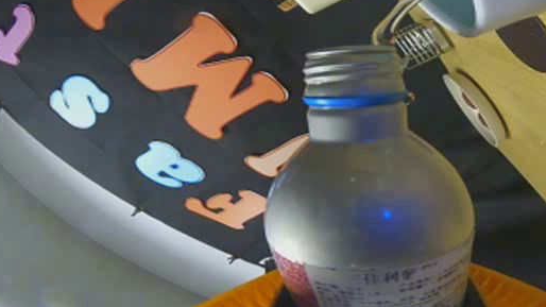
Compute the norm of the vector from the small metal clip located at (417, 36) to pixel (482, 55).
17.8cm
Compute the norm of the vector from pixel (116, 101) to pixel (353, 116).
98.3cm
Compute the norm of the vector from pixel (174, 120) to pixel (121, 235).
83.0cm
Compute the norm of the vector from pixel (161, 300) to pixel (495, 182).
184.5cm
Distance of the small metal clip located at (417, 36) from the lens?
55.3cm
